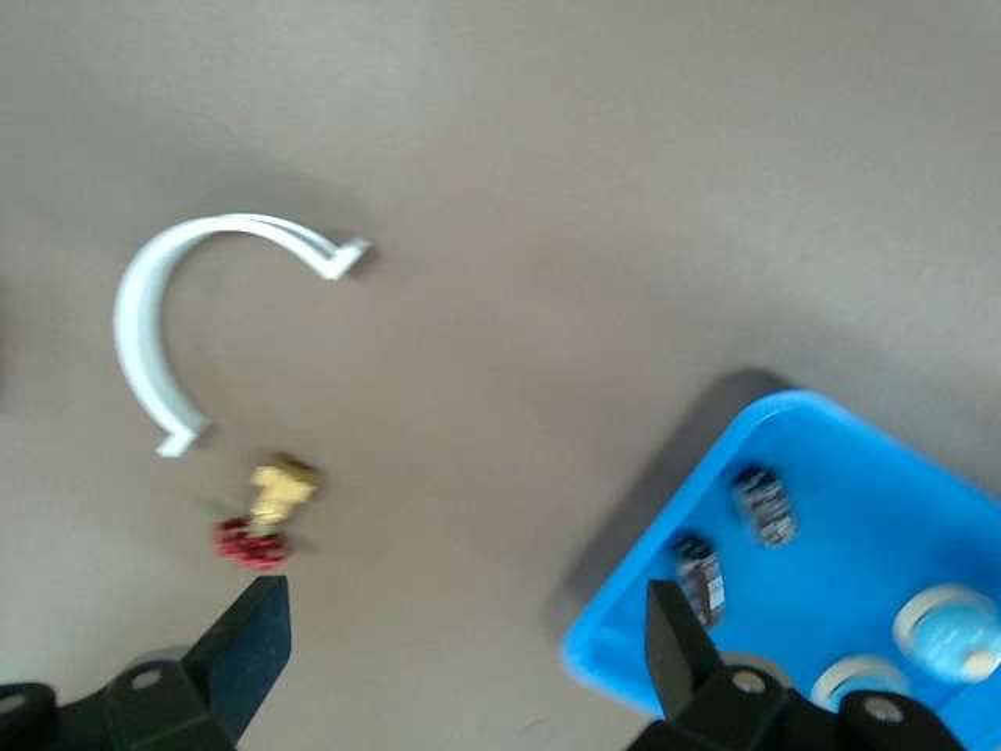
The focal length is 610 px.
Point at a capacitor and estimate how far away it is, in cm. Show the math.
Location: (762, 506)
Opposite edges: (748, 470), (784, 543)
Size in pixels = sqrt((784 - 748)^2 + (543 - 470)^2) = 81 px
True size ≈ 5.3 cm
Depth = focal length * true size / size in pixels = 610 * 5.3 / 81 = 39.9 cm
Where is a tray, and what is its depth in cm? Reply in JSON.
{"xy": [851, 517], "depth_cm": 42.2}
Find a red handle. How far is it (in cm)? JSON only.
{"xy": [271, 510], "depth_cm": 40.9}
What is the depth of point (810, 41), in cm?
32.5
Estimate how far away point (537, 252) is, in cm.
37.0
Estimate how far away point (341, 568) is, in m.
0.457
